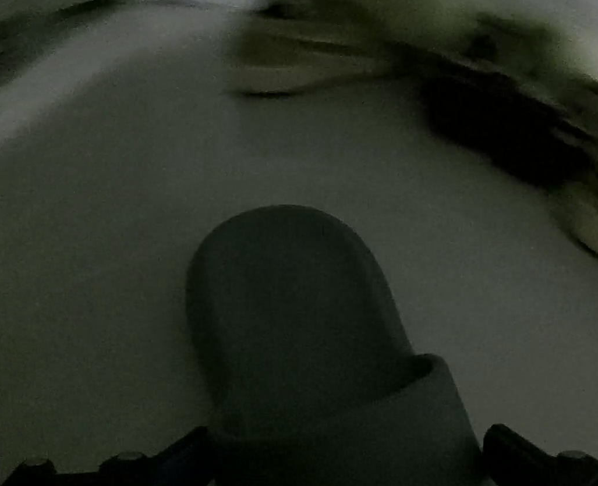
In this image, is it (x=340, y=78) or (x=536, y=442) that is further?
(x=340, y=78)

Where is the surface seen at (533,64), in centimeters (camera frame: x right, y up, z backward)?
(21.4, 18.4, -35.1)

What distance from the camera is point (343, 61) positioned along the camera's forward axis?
15.45 inches

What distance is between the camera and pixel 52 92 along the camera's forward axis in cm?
50.5

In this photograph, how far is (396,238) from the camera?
0.970 feet

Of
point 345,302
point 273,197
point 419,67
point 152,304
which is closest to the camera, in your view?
point 345,302

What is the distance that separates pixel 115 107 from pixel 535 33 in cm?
47.3

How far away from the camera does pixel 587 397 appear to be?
20.7 cm

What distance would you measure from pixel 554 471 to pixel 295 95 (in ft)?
1.401

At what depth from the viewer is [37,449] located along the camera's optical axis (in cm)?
18.7

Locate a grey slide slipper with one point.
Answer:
(317, 348)

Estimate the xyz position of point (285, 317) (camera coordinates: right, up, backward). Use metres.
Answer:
(-0.006, -0.030, -0.173)

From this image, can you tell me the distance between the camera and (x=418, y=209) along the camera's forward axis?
1.044 ft

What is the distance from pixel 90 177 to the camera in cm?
35.3

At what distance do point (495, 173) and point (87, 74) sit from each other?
21.24 inches

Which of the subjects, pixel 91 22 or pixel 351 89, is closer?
pixel 351 89

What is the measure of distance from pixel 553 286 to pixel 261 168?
0.792 ft

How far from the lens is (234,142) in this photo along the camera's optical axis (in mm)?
380
